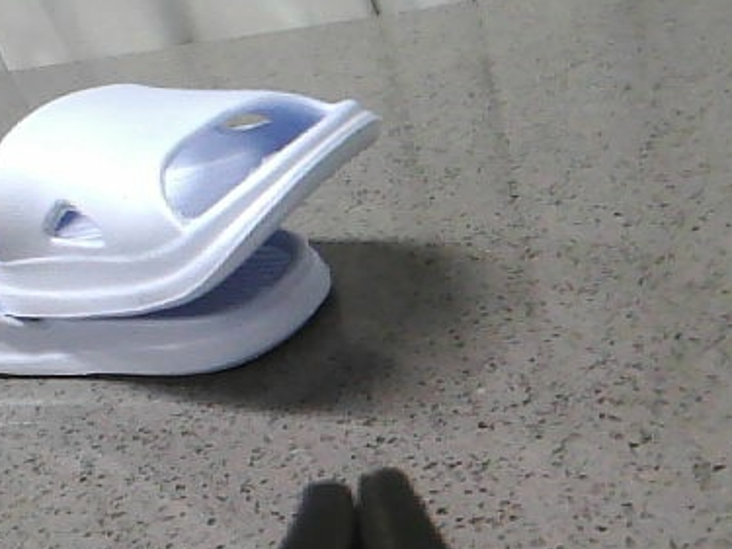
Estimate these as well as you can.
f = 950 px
When the point at <709, 516> and the point at <537, 178> are compared by camera distance, the farther is the point at <537, 178>.
The point at <172, 465> has a depth from the camera of 313mm.
From the viewpoint of this photo, the point at <615, 294> is 321mm away.
The range from the camera to the point at <338, 434> is 302mm.
Along the camera's viewing axis, the point at <430, 383> is 310mm out.
